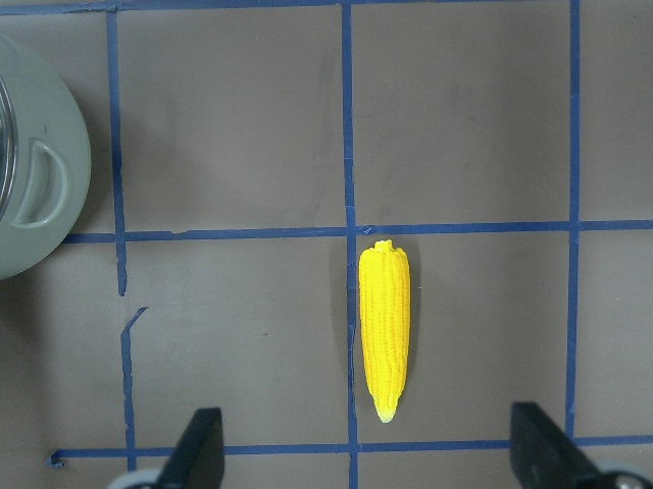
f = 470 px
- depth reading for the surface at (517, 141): 49.2 cm
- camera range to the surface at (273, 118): 49.0 cm
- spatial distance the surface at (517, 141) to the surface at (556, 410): 29.3 cm
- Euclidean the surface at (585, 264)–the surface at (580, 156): 11.4 cm
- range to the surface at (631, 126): 49.1 cm
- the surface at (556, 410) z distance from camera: 51.3 cm
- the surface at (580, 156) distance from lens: 49.3 cm
